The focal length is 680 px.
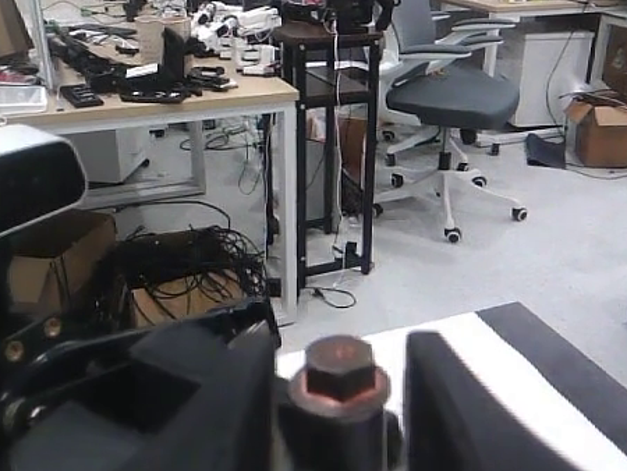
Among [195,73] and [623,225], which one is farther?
[623,225]

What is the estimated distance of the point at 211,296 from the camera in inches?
75.28

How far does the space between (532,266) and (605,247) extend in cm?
34.7

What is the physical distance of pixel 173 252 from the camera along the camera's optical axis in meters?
2.076

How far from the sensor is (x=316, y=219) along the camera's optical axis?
2.567 meters

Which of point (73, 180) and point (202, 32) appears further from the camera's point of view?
point (202, 32)

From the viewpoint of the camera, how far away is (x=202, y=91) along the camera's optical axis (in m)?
1.735

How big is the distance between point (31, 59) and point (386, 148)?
1729mm

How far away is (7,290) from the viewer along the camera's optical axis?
20.8 cm

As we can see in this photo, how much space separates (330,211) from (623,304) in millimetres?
1040

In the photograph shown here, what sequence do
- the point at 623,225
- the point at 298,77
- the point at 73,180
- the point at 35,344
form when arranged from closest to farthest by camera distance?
the point at 35,344 → the point at 73,180 → the point at 298,77 → the point at 623,225

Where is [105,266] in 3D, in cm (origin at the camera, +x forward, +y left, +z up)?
(205.9, 61.4, -9.1)

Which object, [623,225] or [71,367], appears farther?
[623,225]

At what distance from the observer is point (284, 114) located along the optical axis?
1.775m

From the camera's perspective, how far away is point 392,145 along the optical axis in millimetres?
3234

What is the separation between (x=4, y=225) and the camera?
0.196m

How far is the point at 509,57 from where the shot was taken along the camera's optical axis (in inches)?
136.69

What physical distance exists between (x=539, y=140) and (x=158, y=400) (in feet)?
11.762

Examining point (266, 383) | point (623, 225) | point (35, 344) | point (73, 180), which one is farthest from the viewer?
point (623, 225)

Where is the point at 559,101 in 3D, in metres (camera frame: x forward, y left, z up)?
(3.528, -1.294, 0.707)

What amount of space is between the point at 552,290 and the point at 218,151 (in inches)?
70.68

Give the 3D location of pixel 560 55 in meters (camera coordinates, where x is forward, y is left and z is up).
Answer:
(3.426, -1.268, 0.925)

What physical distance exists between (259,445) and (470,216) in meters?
2.729
